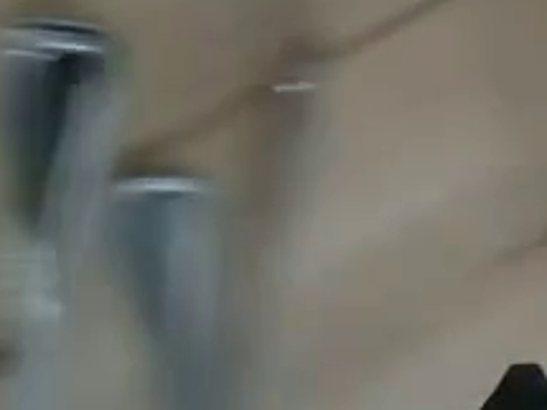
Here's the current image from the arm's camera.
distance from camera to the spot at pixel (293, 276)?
7.5 in
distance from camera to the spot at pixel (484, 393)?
8.3 in
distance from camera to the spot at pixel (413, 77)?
7.1 in
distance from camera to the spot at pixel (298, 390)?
7.9 in
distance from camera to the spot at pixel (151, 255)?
7.2 in
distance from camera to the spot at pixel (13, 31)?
6.6 in
